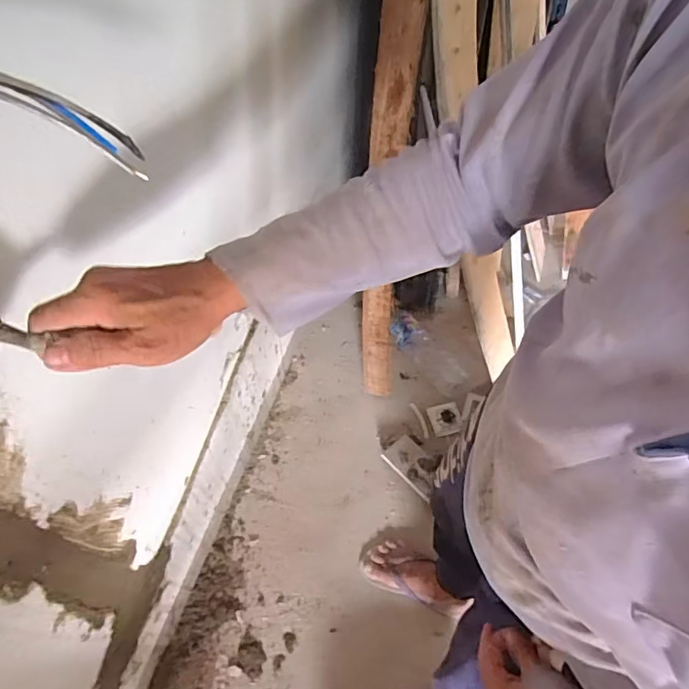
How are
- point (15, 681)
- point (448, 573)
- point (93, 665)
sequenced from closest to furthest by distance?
point (15, 681) → point (93, 665) → point (448, 573)

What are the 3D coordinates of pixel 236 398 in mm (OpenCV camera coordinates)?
(-218, 108, 1050)

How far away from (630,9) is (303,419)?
1.217 meters

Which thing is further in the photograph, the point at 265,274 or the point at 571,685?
the point at 571,685

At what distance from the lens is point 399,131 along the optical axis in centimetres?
82.0

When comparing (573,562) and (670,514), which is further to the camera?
(573,562)

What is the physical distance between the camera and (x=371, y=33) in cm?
116.3

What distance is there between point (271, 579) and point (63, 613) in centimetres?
62.2

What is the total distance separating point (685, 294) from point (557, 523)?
0.552 ft

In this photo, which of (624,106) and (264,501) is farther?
(264,501)

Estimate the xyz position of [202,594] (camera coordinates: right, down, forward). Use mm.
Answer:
(-313, 551, 1151)

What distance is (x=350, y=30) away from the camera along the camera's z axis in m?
1.119

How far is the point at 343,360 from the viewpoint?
4.703 feet

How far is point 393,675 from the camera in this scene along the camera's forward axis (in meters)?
1.097

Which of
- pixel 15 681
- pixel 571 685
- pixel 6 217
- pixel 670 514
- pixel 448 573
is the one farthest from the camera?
pixel 448 573

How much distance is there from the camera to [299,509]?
4.138ft

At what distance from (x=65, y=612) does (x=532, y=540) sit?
568mm

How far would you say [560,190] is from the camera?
0.337m

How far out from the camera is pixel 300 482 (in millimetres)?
1293

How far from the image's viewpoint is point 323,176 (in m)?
1.263

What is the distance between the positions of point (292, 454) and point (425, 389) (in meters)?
0.393

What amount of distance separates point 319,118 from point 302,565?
3.372ft

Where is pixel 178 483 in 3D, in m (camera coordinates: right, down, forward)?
(-0.280, 0.234, 0.880)
